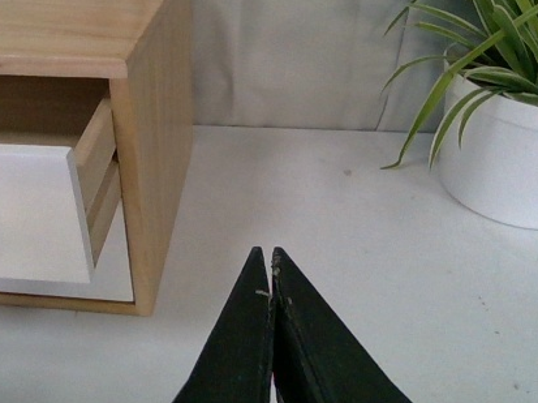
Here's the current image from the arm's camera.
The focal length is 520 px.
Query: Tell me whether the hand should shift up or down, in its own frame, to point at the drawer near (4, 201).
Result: In the end effector's frame, the vertical direction toward the drawer near (4, 201) is down.
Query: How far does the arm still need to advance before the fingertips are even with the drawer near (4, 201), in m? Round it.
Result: The approach depth from the fingertips to the drawer near (4, 201) is about 0.12 metres.
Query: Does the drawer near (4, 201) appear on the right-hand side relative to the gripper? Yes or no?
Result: no
